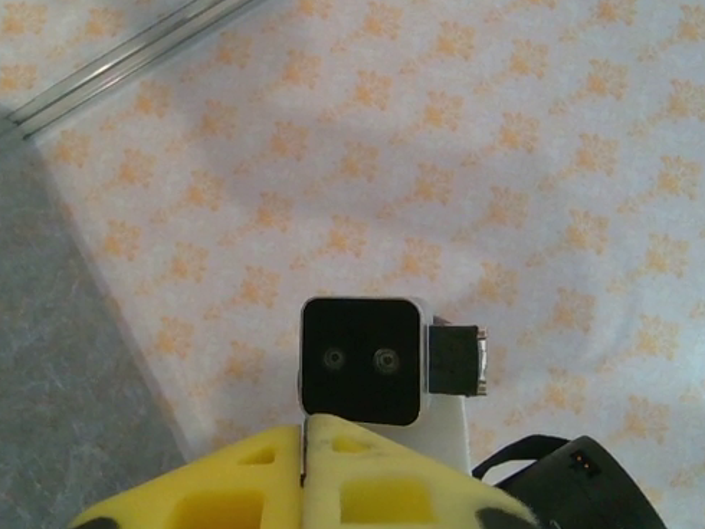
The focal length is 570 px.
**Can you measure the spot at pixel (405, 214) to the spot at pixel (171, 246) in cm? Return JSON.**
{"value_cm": 29.3}

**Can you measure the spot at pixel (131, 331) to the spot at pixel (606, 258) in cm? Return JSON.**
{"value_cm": 57.0}

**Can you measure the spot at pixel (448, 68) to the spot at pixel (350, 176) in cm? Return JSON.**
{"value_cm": 18.3}

